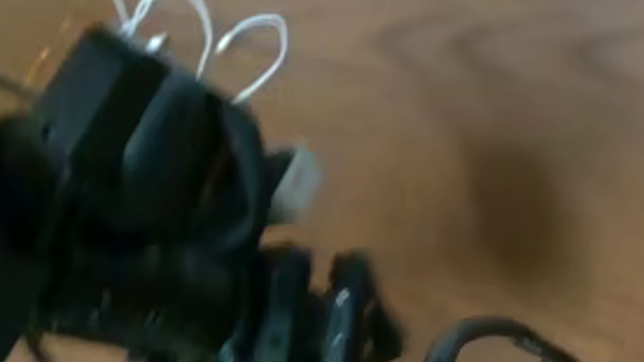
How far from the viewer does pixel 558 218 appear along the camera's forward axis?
55.4cm

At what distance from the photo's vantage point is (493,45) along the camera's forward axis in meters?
0.667

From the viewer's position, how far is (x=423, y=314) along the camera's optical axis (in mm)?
573

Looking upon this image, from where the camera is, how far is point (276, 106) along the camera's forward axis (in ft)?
2.531

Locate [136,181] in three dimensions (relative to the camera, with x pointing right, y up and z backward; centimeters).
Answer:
(-7.0, -0.1, -30.0)

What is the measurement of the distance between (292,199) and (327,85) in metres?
0.353

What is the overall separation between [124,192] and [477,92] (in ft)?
1.366

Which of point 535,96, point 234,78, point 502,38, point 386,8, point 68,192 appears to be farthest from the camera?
point 234,78

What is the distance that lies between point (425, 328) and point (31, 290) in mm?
354

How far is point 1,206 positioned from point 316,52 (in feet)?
1.689

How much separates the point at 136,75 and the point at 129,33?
2.330ft

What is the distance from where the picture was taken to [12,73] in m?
1.022

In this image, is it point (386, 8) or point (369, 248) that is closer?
point (369, 248)

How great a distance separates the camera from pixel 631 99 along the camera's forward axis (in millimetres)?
572

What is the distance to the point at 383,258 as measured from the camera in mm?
617

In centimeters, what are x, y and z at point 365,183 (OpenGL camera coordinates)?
(3.9, -0.3, -66.4)

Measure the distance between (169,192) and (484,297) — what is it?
1.040 feet

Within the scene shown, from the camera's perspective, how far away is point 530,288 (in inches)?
21.17

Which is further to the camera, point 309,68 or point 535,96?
point 309,68

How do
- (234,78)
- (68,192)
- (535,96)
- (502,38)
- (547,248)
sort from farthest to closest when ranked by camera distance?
(234,78) → (502,38) → (535,96) → (547,248) → (68,192)

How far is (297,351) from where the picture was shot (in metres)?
0.356

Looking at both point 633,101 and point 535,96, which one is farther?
point 535,96

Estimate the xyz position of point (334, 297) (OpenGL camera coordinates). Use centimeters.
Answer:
(0.7, -5.7, -36.9)
